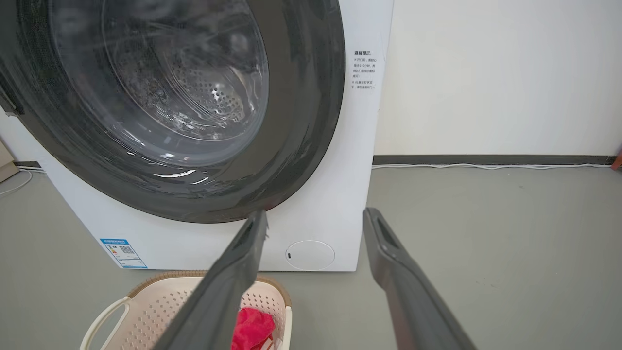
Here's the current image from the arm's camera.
The camera is separated from the spot at (136, 85) by 38.9 cm.
The camera is separated from the spot at (343, 333) by 51.3 cm.
The camera is separated from the spot at (352, 311) by 55.6 cm.
The camera is separated from the spot at (266, 178) by 40.1 cm.
The camera is separated from the spot at (70, 96) by 36.9 cm.
